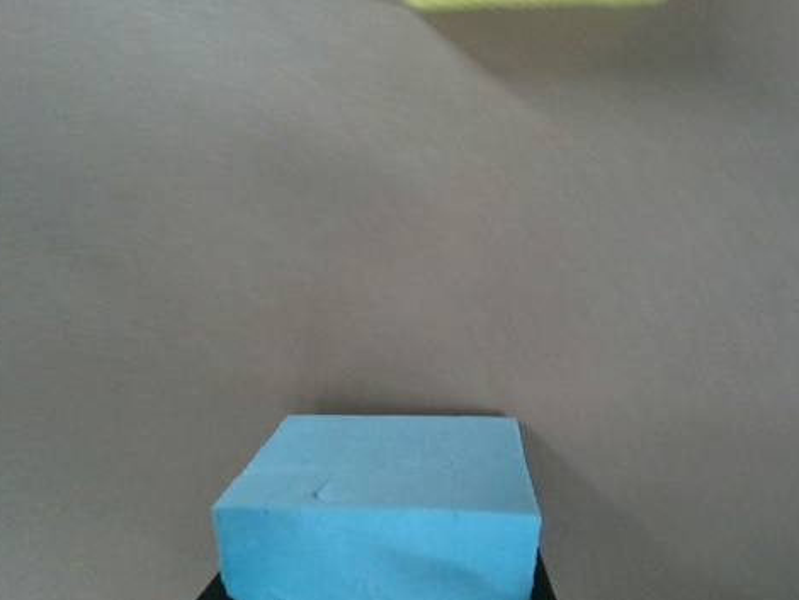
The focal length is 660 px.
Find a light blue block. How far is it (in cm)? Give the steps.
Position in the image: (379, 536)
Opposite edges: (225, 582), (531, 582)
Span in pixels = 531 - 225 = 306 px
Real span ≈ 5.7 cm
Distance from the camera = focal length × real span / span in pixels = 660 × 5.7 / 306 = 12.3 cm
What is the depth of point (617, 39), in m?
0.163
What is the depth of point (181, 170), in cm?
17.5
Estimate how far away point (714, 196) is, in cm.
16.7
